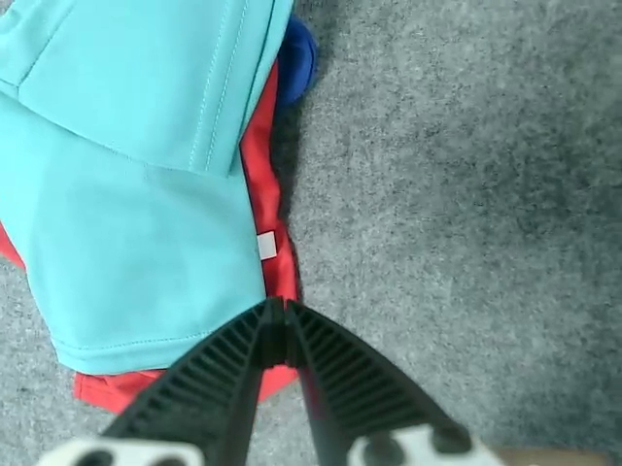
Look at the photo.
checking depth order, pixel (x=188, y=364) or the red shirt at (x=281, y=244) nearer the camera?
Pixel (x=188, y=364).

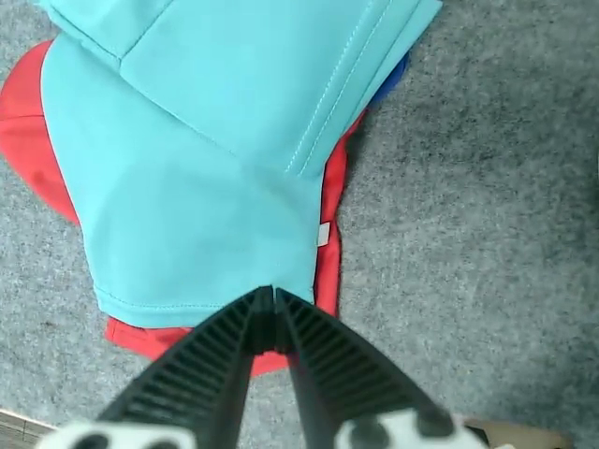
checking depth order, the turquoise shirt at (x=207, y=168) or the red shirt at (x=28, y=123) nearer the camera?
The turquoise shirt.

